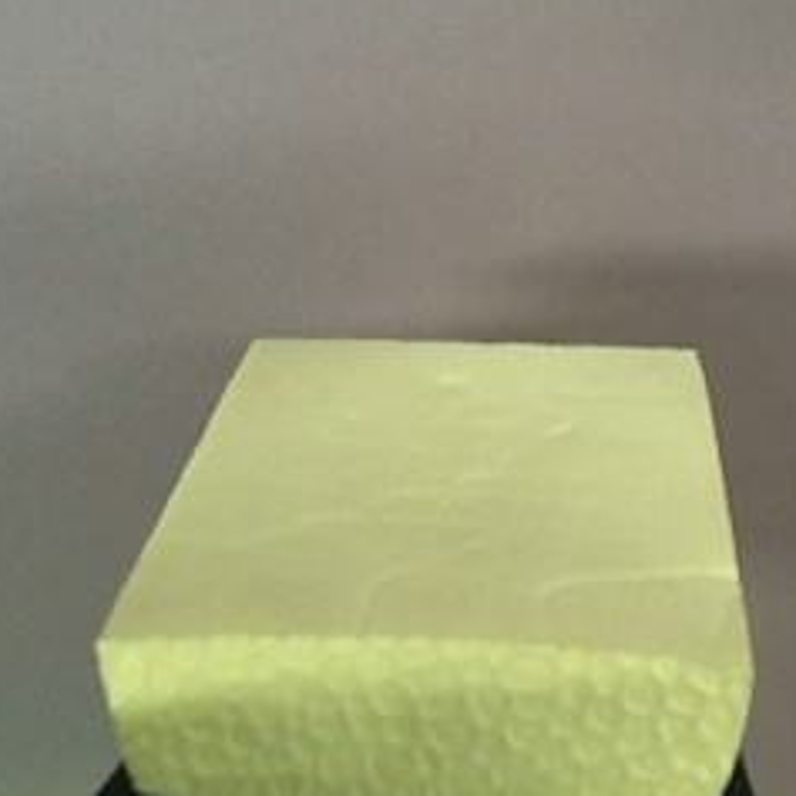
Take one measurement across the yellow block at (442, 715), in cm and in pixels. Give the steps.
Real size ≈ 5.8 cm
Edges: (111, 708), (742, 722)
Apparent size = √((742 − 111)² + (722 − 708)²) = 631 px
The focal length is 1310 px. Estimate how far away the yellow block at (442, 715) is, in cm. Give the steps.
Depth = focal length × real size ÷ apparent size = 1310 × 5.8 ÷ 631 = 12.0 cm
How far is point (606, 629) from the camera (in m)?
0.118
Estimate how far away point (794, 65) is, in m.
0.212
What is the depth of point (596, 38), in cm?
21.1
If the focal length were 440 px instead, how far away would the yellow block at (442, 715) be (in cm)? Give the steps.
Depth = focal length × real size ÷ apparent size = 440 × 5.8 ÷ 631 = 4.0 cm
